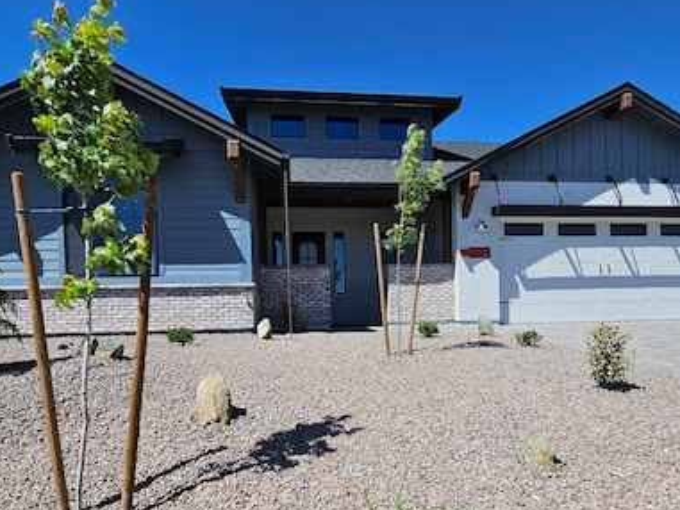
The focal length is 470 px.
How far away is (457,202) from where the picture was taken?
42.7 ft

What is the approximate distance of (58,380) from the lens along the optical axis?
533 cm

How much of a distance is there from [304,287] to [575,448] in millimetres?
9054

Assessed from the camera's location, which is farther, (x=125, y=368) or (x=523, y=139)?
(x=523, y=139)

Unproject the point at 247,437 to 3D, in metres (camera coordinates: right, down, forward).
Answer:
(-0.84, 1.68, 4.13)

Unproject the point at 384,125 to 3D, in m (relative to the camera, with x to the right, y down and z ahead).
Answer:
(1.51, -4.05, 15.89)

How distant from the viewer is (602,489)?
3.08 meters

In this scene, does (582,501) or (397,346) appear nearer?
(582,501)

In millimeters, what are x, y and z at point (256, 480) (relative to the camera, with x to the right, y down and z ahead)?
(-631, 1725, 3398)

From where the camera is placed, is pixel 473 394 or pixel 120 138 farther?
pixel 473 394

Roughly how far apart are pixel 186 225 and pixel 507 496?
925 centimetres

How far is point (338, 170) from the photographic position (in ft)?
45.2

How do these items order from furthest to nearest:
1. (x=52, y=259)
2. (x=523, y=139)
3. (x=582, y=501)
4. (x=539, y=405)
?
(x=523, y=139) → (x=52, y=259) → (x=539, y=405) → (x=582, y=501)

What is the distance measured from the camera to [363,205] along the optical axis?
1475cm

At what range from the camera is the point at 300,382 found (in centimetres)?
584

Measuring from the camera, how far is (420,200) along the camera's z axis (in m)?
8.47

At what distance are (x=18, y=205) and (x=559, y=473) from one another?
4242 millimetres

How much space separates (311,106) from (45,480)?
13644 mm

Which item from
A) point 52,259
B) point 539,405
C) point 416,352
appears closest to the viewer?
point 539,405

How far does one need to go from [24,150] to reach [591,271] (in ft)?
46.7

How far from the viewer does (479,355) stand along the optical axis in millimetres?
7413

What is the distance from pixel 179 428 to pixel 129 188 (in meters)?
2.29

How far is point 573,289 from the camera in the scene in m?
13.0
